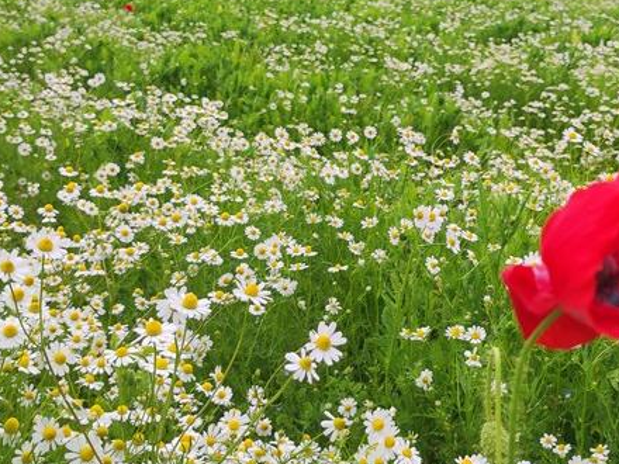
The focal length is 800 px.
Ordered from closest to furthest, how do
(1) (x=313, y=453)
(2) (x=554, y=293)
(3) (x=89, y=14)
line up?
(2) (x=554, y=293)
(1) (x=313, y=453)
(3) (x=89, y=14)

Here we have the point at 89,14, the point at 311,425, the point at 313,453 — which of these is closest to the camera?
the point at 313,453

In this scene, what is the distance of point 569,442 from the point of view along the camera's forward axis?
2152 mm

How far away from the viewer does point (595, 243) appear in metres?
0.75

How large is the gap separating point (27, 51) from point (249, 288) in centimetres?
505

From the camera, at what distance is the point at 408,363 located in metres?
2.46

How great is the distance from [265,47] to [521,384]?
670cm

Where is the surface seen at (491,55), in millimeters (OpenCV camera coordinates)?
(1563, -1517, 6638)

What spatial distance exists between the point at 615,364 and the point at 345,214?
1411 millimetres

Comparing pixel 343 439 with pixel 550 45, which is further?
pixel 550 45

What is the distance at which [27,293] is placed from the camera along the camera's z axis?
2.07 m

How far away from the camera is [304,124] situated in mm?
4782

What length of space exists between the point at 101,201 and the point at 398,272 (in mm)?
1520

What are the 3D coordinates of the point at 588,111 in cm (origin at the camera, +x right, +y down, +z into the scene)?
(188, -81, 514)

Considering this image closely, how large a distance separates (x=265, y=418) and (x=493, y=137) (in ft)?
10.0

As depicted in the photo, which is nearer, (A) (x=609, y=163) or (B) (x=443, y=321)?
(B) (x=443, y=321)

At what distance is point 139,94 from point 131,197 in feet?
7.32

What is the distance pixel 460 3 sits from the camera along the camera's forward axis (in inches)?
408

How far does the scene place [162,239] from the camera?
3.13 metres

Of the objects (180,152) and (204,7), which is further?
(204,7)

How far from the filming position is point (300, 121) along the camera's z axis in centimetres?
515

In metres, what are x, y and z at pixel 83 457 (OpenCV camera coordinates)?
(-0.42, 0.43, 1.64)

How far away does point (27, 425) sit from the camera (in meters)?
1.93
